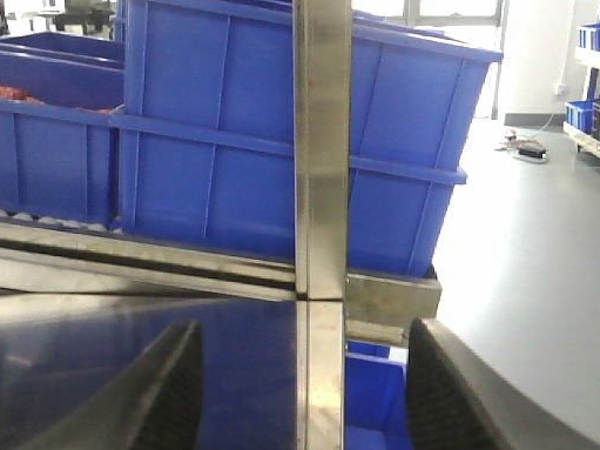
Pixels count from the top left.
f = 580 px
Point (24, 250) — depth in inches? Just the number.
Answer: 30.6
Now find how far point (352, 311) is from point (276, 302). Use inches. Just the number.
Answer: 4.8
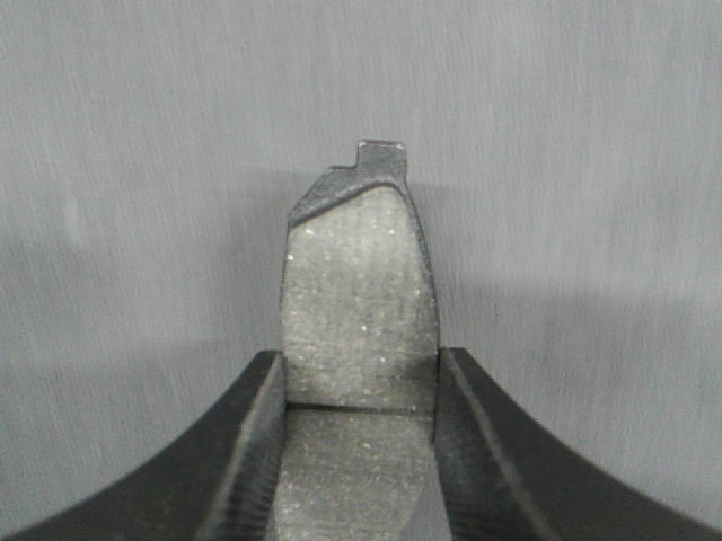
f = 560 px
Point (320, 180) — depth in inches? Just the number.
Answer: 4.7
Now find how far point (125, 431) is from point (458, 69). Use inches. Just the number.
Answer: 5.4
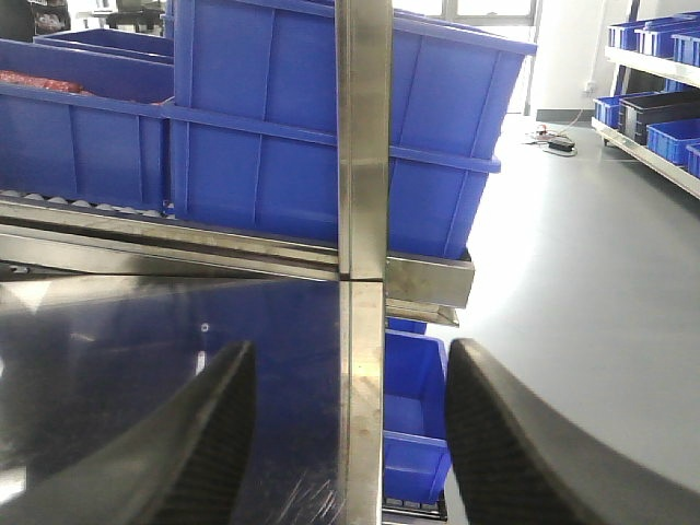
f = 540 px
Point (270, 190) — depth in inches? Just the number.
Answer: 30.9
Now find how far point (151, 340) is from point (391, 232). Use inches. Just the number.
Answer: 14.4
